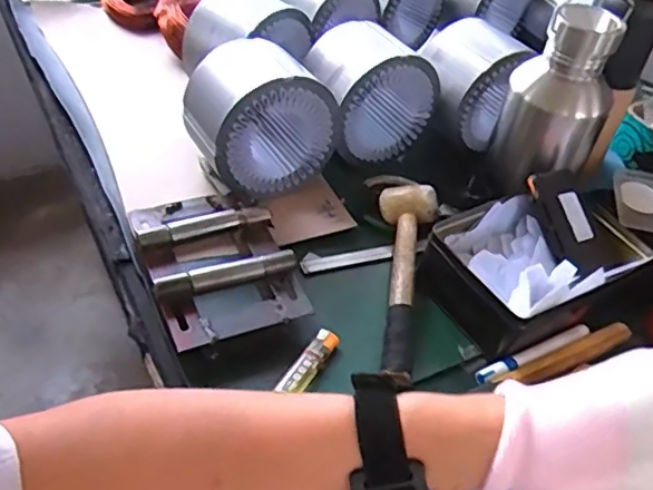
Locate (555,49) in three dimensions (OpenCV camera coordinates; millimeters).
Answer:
(261, -223, 720)

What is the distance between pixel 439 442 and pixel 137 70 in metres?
1.098

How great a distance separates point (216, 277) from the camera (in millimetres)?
596

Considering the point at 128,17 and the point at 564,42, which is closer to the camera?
the point at 564,42

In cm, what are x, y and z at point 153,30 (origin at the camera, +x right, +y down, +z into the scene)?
(-30.8, -38.2, 112.5)

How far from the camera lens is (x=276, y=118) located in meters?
0.701

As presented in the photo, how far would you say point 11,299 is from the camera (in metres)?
1.555

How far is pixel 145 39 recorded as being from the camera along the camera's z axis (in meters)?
1.140

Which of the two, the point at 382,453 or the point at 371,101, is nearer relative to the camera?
the point at 382,453

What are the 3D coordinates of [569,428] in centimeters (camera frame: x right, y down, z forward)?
(10.7, 8.0, 27.7)

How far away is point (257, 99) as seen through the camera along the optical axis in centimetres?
66.9

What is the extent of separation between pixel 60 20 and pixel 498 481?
40.54 inches

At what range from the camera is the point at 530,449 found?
0.905 ft

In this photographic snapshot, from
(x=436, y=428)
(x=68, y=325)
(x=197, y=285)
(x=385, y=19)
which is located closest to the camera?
(x=436, y=428)

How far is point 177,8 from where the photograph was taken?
3.222 feet

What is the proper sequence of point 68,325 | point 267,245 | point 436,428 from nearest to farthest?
point 436,428, point 267,245, point 68,325

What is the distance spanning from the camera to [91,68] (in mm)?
1155

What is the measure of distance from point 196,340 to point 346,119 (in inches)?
13.45

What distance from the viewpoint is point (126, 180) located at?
1.429 meters

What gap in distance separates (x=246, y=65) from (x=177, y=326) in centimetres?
35.0

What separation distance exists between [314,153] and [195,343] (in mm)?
293

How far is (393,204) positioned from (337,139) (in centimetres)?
11.0

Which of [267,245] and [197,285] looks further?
[267,245]
